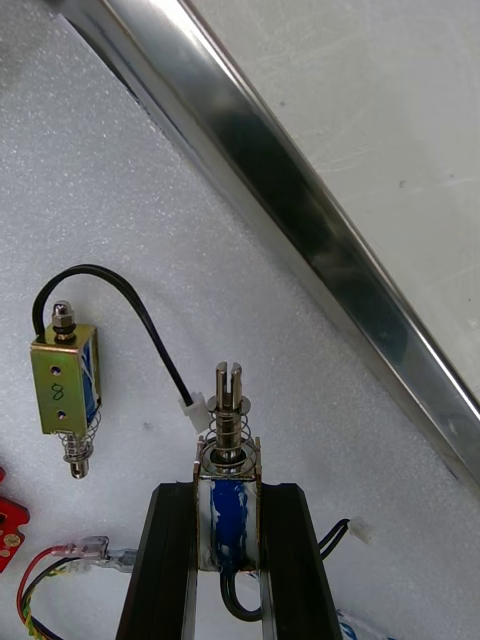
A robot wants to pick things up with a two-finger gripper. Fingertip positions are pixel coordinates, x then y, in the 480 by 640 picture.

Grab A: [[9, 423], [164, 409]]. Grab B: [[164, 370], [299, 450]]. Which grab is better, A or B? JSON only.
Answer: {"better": "A", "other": "misses"}

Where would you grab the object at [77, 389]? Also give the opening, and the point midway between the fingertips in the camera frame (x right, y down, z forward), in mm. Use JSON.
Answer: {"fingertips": [[24, 390], [135, 395]], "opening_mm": 36, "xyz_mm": [-48, 26, 124]}

